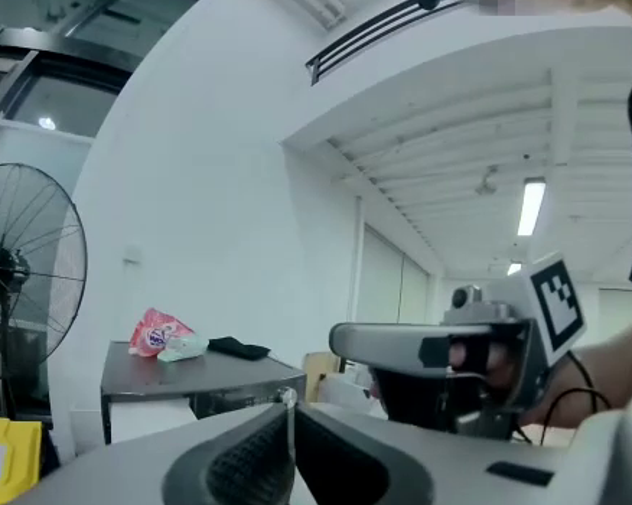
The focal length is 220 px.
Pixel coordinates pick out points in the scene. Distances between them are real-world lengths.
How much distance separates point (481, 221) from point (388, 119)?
2196 millimetres

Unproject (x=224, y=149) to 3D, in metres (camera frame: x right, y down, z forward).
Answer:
(-0.594, -0.719, 1.361)

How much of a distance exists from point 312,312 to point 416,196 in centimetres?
204.5

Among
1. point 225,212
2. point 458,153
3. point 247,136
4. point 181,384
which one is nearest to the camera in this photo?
point 181,384

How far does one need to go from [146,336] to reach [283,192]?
4.653 ft

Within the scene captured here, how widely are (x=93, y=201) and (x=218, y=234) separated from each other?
72.9 cm

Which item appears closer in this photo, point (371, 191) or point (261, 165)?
point (261, 165)

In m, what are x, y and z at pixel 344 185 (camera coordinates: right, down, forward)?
(0.310, -0.734, 2.393)

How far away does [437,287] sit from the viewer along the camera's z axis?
4924 mm

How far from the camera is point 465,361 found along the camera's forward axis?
0.365 feet

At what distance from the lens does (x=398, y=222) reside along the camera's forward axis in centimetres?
329.8

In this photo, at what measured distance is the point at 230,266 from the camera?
4.300 ft

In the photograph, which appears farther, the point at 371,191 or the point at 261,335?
the point at 371,191

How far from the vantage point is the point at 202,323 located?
3.685 feet

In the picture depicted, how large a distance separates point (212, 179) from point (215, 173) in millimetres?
48

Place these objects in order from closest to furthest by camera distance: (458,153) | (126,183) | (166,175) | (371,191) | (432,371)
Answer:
(432,371) < (126,183) < (166,175) < (458,153) < (371,191)

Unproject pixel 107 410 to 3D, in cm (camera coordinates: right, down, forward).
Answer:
(-42.1, 30.6, 24.5)

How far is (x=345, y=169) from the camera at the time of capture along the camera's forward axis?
228.3 cm

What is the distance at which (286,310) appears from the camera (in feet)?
5.296

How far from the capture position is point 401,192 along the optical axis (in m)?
2.730

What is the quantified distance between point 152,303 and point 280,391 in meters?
0.865

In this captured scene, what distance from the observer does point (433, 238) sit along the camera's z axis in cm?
383.7

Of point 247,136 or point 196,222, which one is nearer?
point 196,222
